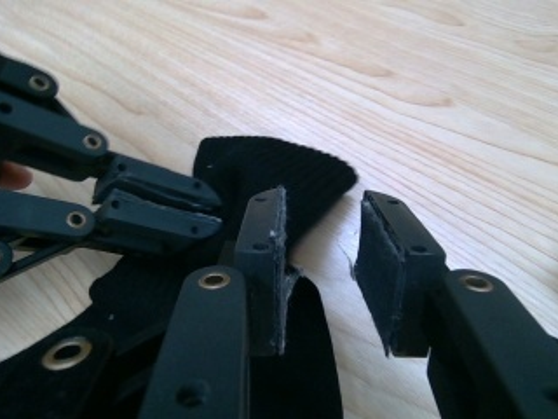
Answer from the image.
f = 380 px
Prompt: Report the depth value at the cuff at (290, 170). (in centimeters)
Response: Seen from the camera, the cuff at (290, 170) lies at a depth of 14.6 cm.

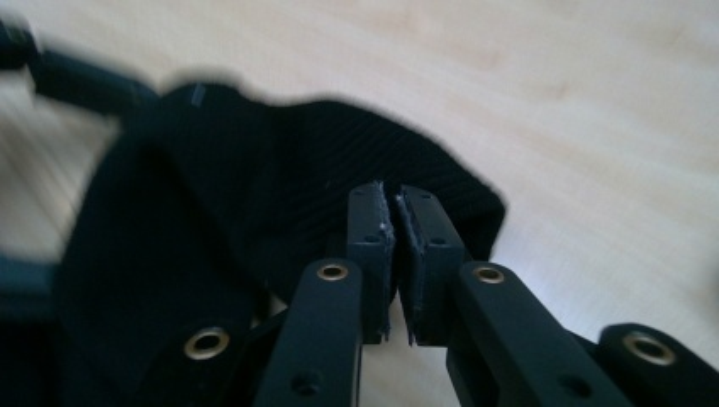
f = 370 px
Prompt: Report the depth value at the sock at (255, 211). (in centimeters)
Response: Seen from the camera, the sock at (255, 211) lies at a depth of 9.9 cm.

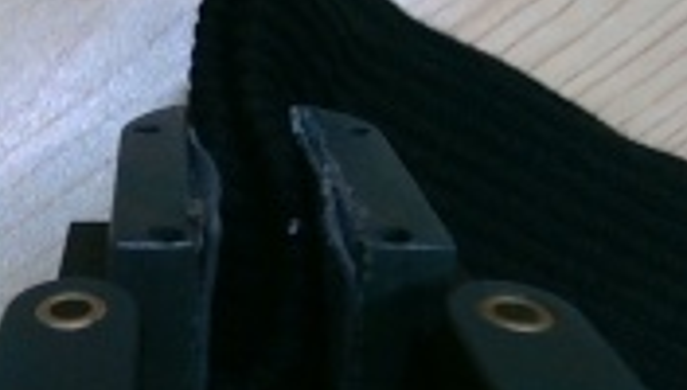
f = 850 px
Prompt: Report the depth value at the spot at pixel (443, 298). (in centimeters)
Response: Seen from the camera, the spot at pixel (443, 298) lies at a depth of 7.9 cm.

